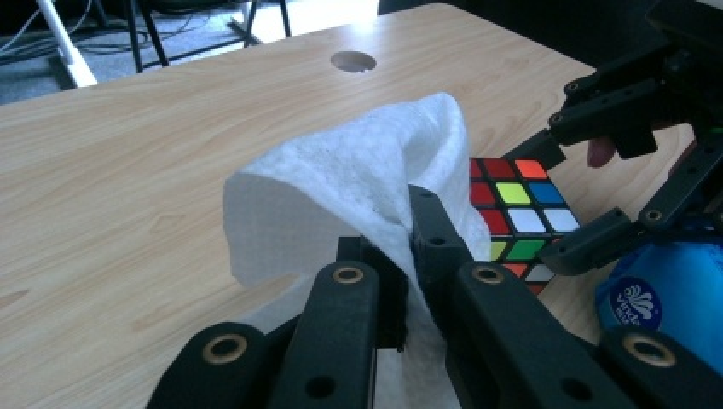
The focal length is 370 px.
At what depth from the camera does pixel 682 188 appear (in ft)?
0.48

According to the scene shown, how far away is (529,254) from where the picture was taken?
0.570 ft

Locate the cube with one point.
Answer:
(515,212)

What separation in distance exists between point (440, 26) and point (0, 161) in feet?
1.55

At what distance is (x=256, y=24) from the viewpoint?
1.78m

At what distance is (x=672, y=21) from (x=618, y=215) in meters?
0.08

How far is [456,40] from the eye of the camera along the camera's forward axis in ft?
1.52

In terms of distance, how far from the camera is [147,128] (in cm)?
29.3

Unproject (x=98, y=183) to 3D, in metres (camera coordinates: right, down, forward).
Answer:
(-0.179, -0.015, 0.249)

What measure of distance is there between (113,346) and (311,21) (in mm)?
2034

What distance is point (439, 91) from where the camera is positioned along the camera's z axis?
37.4cm

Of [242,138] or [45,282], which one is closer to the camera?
[45,282]

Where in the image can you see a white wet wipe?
(358, 190)

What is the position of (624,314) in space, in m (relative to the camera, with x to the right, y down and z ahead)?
(0.132, 0.055, 0.184)

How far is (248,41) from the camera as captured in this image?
1519 millimetres

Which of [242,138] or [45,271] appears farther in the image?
[242,138]

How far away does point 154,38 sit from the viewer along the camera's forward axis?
3.187 ft

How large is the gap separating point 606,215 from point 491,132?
0.19 metres

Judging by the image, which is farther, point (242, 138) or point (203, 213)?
point (242, 138)
